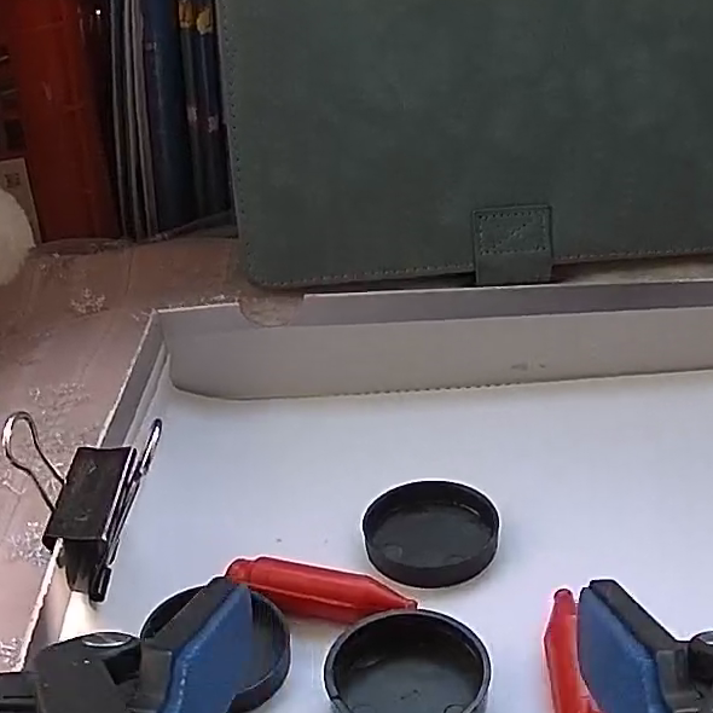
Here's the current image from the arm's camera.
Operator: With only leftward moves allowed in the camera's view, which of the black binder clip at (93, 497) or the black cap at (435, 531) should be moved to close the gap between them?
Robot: the black cap
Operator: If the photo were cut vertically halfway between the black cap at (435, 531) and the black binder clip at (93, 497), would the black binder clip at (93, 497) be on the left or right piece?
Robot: left
